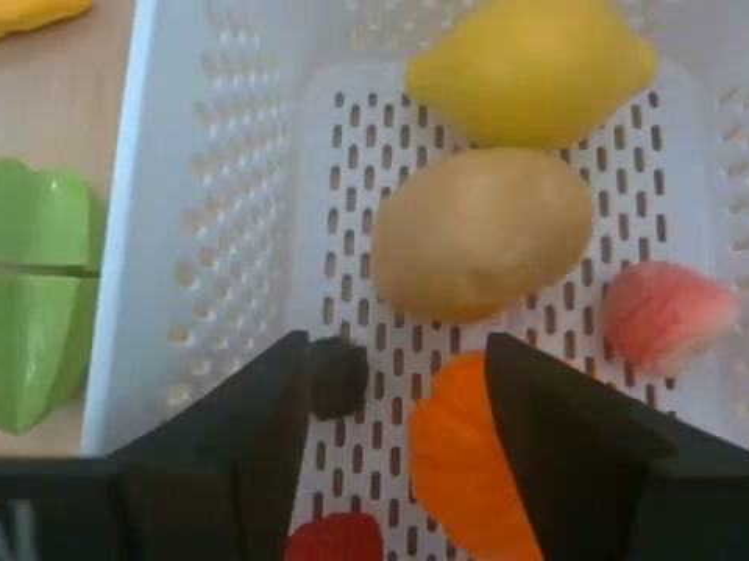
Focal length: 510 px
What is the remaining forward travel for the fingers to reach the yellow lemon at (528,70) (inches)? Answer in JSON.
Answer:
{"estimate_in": 1.7}
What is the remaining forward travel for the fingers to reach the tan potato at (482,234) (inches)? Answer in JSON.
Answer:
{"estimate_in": 0.9}
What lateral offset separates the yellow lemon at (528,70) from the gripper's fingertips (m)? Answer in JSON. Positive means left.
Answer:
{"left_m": -0.037}
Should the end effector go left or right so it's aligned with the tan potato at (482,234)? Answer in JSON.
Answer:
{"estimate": "right"}
